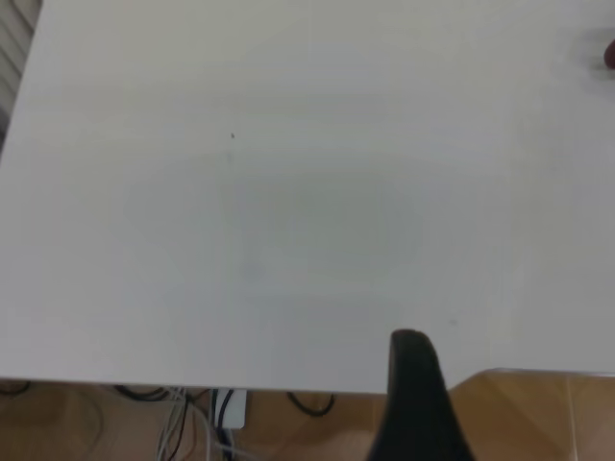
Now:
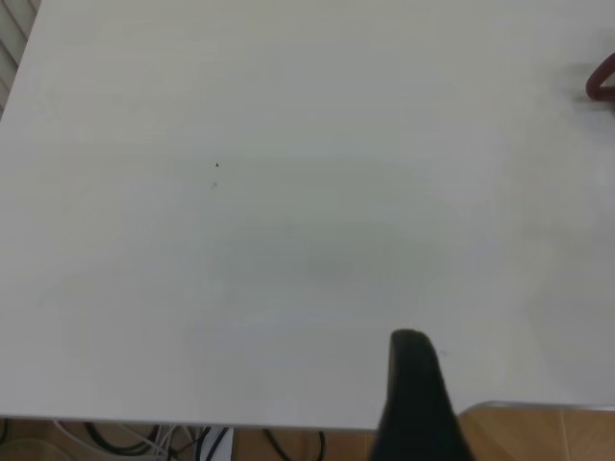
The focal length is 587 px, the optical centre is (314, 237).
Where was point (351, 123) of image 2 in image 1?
[366, 92]
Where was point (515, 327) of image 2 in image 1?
[523, 298]
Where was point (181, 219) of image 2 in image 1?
[198, 190]
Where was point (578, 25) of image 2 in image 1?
out of view
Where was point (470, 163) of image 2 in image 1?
[484, 134]
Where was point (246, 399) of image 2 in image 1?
[264, 364]
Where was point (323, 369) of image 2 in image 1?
[337, 337]
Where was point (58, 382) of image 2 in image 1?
[86, 347]
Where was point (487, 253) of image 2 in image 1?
[499, 225]
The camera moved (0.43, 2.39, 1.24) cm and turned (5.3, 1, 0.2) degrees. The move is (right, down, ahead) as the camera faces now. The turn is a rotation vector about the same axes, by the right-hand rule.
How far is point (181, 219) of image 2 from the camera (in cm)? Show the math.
Match in image 1: (198, 190)
Lens distortion: small
Corrected for the turn = (198, 190) rotated by (-5.3, -1, -0.2) degrees = (188, 245)
Parallax in y = 245 - 219 = 26 px
Pixels from centre = 245 - 237 = 8 px
Depth = (focal length * move down - pixels from centre * move ahead) / parallax = (587 * 2.39 - 8 * 1.24) / 26 = (1402.93 - 9.92) / 26 = 1393.01 / 26 = 53.6 cm
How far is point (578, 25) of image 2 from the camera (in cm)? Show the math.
Match in image 1: out of view, so can't triangulate
Estimated depth ≈ 63.6 cm
